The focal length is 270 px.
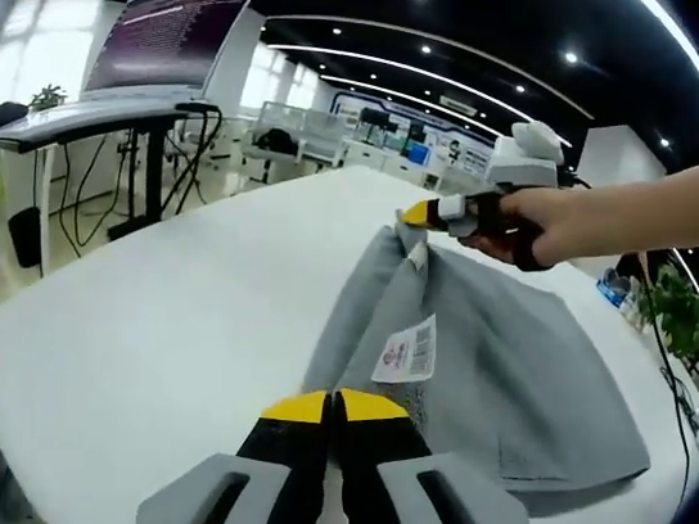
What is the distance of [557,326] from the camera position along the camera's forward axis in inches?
11.06

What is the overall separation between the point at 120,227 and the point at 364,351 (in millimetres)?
1868

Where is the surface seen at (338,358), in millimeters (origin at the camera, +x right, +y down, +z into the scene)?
(-6, 57, 153)

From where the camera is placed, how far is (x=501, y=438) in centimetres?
12.1

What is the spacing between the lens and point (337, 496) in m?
0.081

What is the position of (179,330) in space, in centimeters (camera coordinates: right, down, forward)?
(-10.3, 4.1, 13.8)

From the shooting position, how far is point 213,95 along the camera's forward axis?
3056 mm

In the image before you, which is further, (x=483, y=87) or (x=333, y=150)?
(x=483, y=87)

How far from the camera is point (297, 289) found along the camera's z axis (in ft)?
0.699

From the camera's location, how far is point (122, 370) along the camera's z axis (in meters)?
0.098

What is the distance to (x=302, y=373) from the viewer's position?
0.145 meters

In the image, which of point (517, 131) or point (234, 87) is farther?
point (234, 87)

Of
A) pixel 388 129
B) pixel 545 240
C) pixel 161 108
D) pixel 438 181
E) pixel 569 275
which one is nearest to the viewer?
pixel 545 240

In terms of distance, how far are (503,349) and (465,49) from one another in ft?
14.584

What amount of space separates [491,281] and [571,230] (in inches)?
7.26

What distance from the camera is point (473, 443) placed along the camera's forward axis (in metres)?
0.116

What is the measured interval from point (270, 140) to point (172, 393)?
2.555m
